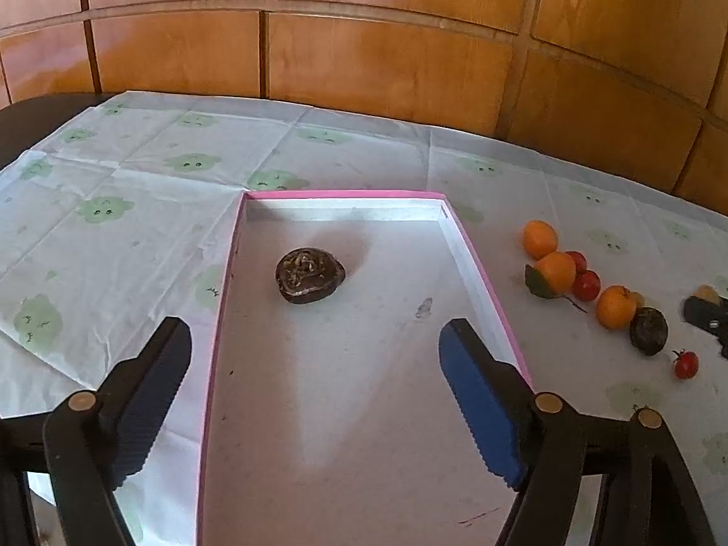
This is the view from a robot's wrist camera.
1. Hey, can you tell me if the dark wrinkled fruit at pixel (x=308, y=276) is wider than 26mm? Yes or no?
yes
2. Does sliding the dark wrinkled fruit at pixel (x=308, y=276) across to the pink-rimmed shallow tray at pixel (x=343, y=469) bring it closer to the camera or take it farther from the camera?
closer
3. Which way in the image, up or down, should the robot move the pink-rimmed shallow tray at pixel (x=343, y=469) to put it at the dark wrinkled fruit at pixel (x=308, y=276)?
up
